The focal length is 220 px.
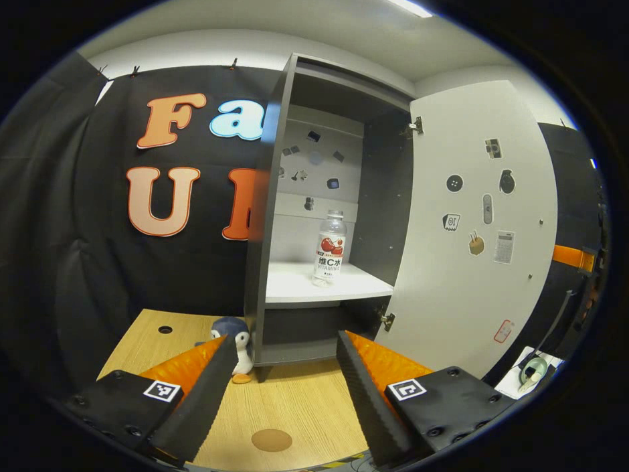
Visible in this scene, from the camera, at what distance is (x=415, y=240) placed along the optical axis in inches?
18.90

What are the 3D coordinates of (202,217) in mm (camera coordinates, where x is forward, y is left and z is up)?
(726, 420, 80)

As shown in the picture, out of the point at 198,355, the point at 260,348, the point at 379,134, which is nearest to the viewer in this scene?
the point at 198,355

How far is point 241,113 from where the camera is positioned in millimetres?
727

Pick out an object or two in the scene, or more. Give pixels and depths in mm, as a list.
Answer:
- bottle (330, 248): 493 mm
- cabinet door (461, 278): 343 mm
- back panel (320, 164): 700 mm

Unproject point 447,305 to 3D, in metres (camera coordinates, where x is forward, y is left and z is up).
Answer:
(0.357, -0.280, -0.156)

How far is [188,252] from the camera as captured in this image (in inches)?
28.52

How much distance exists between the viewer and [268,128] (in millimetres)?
472

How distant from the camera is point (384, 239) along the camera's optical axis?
0.610 metres

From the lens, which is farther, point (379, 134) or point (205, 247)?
point (205, 247)

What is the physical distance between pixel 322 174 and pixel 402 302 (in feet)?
1.694

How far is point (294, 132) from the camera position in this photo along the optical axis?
2.138 ft

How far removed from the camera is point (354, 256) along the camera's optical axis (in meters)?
0.741

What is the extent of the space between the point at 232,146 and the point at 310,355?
0.851m

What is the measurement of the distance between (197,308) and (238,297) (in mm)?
200

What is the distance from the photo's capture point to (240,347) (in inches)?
17.53

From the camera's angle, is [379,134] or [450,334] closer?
[450,334]

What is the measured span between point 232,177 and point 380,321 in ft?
2.444
